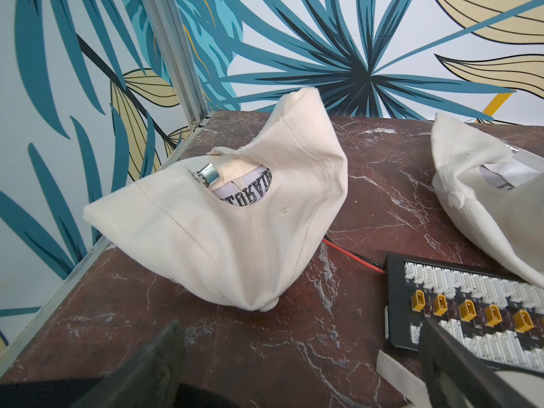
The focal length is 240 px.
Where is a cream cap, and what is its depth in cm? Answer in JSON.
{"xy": [225, 211], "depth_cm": 21.2}
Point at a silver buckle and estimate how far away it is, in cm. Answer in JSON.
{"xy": [206, 175], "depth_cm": 23.8}
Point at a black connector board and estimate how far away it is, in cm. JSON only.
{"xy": [493, 314], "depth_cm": 16.5}
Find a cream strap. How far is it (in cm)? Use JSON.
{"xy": [398, 380], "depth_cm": 15.8}
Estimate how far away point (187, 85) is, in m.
0.422
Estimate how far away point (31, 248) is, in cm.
23.7
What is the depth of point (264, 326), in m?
0.186
